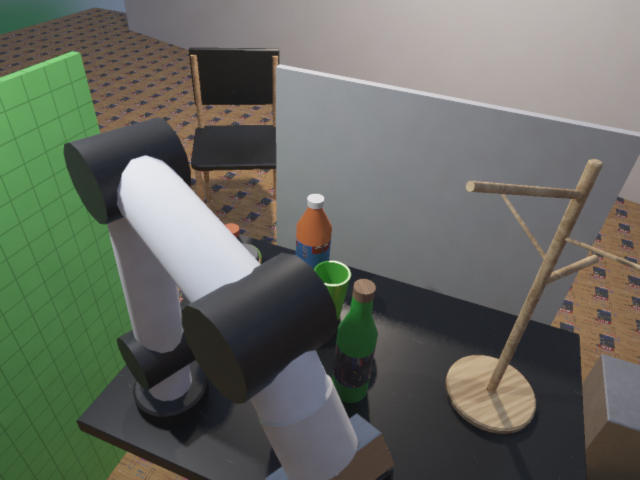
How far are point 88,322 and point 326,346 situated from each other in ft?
2.343

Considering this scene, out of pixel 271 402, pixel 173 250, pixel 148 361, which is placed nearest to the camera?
pixel 271 402

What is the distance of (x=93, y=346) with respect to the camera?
128.5cm

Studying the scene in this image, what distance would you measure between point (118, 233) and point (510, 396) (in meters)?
0.648

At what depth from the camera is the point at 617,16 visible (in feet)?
8.548

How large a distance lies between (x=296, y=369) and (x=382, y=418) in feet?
1.459

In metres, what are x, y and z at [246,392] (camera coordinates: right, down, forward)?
(-0.052, 0.108, 0.342)

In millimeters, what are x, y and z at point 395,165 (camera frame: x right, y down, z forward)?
(173, -171, 1106)

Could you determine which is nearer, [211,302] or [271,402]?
[211,302]

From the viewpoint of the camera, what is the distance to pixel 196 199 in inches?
17.44

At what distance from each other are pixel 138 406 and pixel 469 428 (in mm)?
508

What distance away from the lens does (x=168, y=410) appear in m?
0.712

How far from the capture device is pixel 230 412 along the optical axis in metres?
0.754

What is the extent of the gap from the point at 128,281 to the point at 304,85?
2.206 feet

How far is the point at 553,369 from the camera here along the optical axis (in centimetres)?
85.2

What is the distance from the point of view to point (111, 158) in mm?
447

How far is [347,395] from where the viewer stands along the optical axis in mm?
767

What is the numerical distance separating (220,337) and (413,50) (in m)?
3.445

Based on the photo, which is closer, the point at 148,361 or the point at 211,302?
the point at 211,302

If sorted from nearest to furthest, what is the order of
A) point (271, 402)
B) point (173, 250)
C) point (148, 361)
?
point (271, 402) < point (173, 250) < point (148, 361)

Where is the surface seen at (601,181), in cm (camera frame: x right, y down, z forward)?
(56.0, -11.6, 95.8)

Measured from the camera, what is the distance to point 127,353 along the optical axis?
663 mm

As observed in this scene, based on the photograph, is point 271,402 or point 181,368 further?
point 181,368
